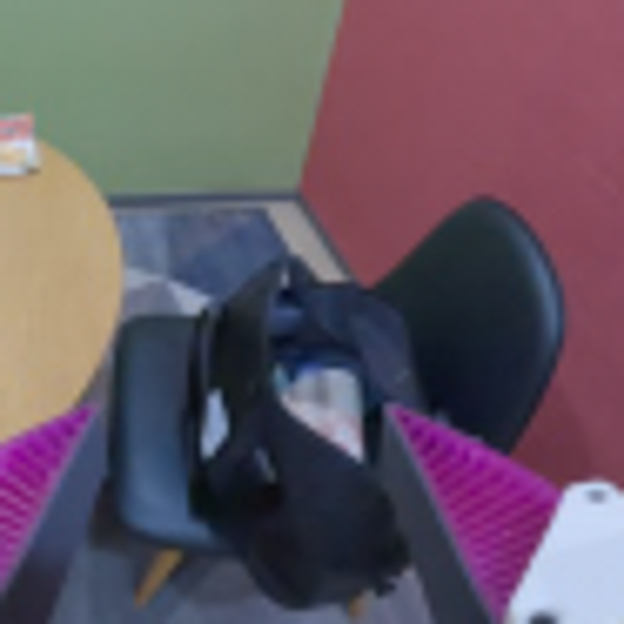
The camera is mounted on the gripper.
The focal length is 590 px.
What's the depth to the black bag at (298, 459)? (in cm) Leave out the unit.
55.5

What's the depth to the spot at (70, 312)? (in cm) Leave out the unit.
59.4

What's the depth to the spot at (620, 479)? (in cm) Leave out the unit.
106.6

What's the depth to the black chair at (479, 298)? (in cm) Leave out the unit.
82.6

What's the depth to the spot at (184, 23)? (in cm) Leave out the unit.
153.6

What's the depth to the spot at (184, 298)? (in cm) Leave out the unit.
175.4

